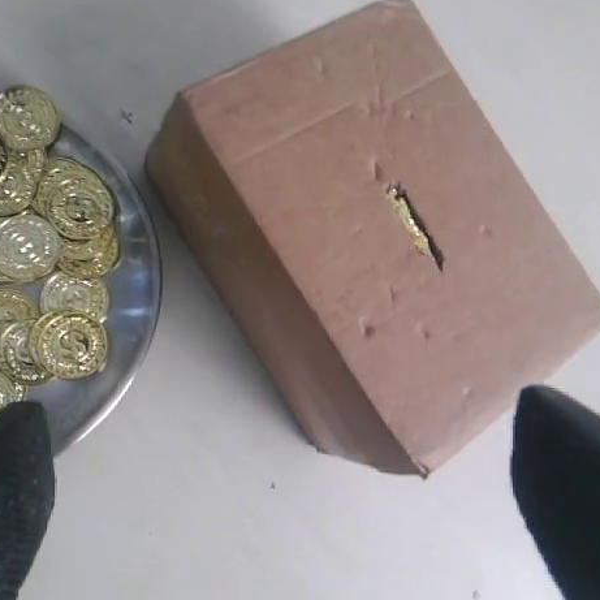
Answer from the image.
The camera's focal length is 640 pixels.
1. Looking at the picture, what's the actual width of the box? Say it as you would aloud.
sixteen centimetres
